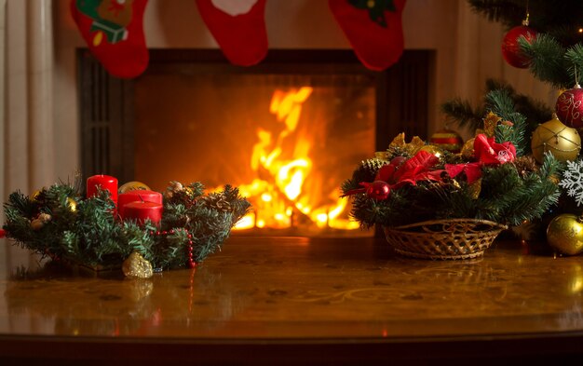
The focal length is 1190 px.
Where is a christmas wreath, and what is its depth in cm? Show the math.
Position in the image: (455, 182)
Edge pixels: (342, 189), (558, 170)
Size in the image = √((558 - 342)² + (189 - 170)²) = 217 px
True size ≈ 39.7 cm
Depth = focal length × true size / size in the image = 1190 × 39.7 / 217 = 217.7 cm
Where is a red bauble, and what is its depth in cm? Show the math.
Position in the image: (515, 47)
Edge pixels: (512, 65), (521, 25)
Size in the image = √((521 - 512)² + (65 - 25)²) = 41 px
True size ≈ 9.6 cm
Depth = focal length × true size / size in the image = 1190 × 9.6 / 41 = 278.6 cm
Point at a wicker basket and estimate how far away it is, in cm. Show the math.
Position in the image: (443, 238)
Edge pixels: (386, 240), (507, 227)
Size in the image = √((507 - 386)² + (240 - 227)²) = 122 px
True size ≈ 22.2 cm
Depth = focal length × true size / size in the image = 1190 × 22.2 / 122 = 216.5 cm
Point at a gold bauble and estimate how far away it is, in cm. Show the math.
Position in the image: (555, 141)
Edge pixels: (533, 138), (580, 144)
Size in the image = √((580 - 533)² + (144 - 138)²) = 47 px
True size ≈ 9.7 cm
Depth = focal length × true size / size in the image = 1190 × 9.7 / 47 = 245.6 cm
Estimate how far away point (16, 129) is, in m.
3.64
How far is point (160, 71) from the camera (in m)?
3.86
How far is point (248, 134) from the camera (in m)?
3.95
